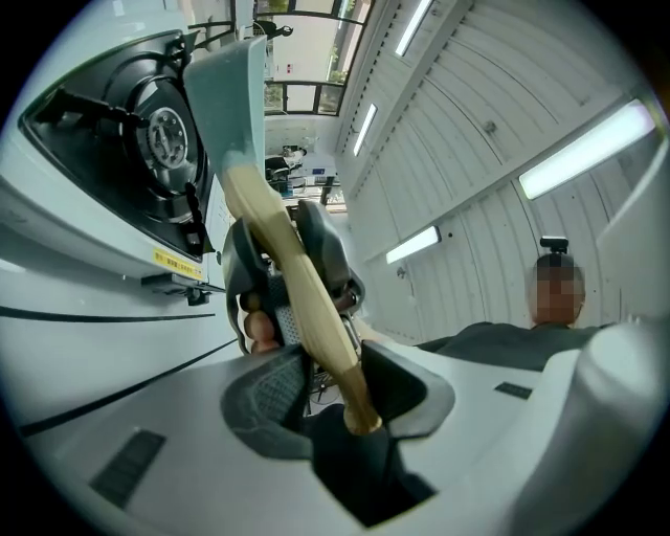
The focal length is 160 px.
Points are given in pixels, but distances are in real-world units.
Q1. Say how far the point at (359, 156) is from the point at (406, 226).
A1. Approximately 7.1 ft

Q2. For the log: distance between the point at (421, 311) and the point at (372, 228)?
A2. Approximately 7.1 ft

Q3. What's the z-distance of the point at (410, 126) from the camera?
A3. Approximately 6.2 ft

